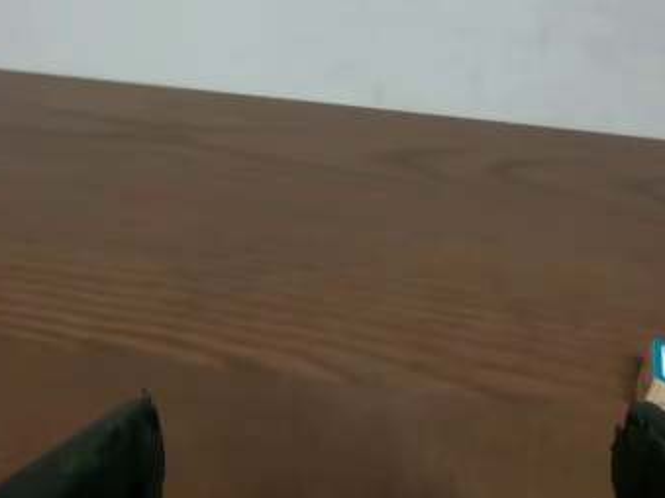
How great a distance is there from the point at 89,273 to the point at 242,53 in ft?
0.954

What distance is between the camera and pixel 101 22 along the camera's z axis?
0.609 meters

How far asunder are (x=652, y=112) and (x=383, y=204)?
288 mm

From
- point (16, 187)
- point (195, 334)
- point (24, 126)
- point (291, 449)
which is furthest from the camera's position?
point (24, 126)

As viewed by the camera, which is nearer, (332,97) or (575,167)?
(575,167)

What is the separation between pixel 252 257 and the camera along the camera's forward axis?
40.8 cm

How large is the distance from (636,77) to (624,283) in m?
0.245

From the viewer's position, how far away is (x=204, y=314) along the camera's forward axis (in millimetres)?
365

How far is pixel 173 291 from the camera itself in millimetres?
382

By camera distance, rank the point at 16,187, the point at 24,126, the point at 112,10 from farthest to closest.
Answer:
the point at 112,10 → the point at 24,126 → the point at 16,187

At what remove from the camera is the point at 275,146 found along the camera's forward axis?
1.757ft

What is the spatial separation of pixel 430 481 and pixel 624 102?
42.5 centimetres

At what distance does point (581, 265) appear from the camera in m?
0.407

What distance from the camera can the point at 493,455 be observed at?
0.952 feet

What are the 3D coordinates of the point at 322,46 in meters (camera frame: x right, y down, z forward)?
(-0.009, -0.187, 0.579)

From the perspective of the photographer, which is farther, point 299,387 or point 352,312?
point 352,312

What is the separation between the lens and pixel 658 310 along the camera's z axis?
1.219ft

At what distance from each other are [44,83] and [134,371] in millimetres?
416

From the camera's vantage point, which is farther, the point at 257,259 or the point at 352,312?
the point at 257,259

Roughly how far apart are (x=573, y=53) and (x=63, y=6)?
1.554 feet

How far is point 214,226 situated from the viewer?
0.437 meters

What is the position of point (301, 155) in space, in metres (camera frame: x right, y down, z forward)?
(-0.025, -0.077, 0.523)

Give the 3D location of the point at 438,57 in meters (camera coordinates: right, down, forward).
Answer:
(0.097, -0.174, 0.564)
